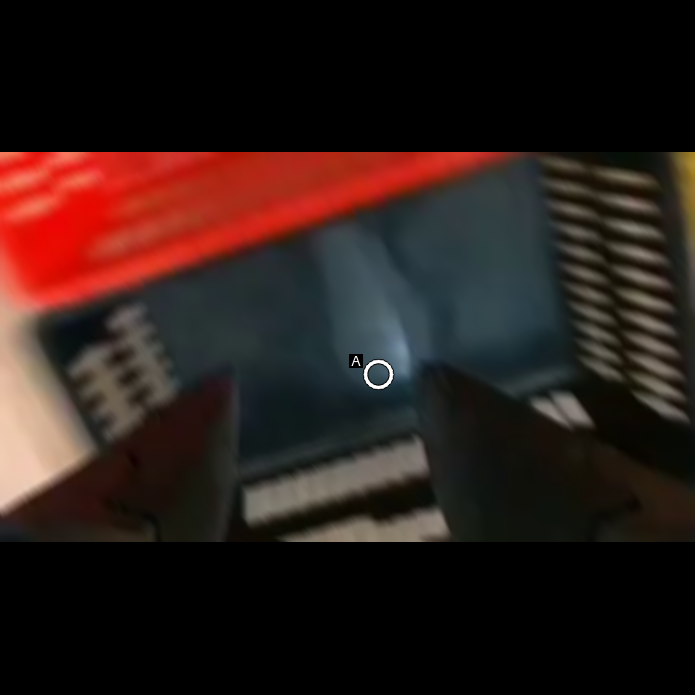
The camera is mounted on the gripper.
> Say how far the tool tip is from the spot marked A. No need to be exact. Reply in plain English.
10 cm.
